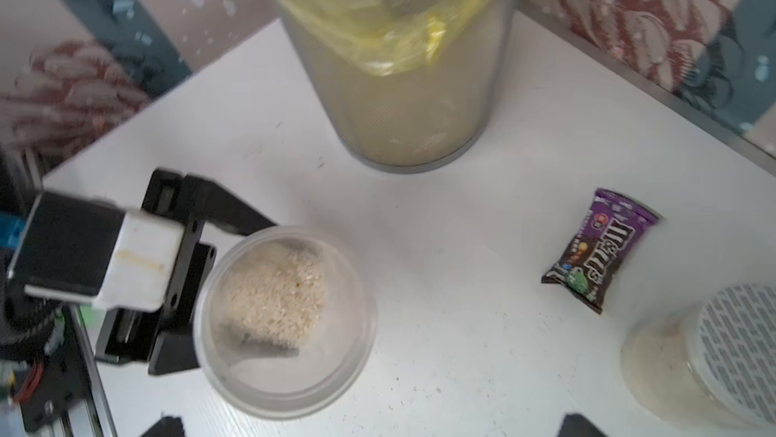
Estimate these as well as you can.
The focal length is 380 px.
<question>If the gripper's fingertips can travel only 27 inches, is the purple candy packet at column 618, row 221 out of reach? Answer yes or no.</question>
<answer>No</answer>
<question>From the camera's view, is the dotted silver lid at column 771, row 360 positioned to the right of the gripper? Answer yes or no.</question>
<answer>Yes</answer>
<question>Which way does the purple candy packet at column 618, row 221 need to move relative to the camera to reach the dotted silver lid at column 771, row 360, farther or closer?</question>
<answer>closer</answer>
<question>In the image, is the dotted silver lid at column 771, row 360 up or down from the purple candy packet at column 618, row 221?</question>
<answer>down</answer>
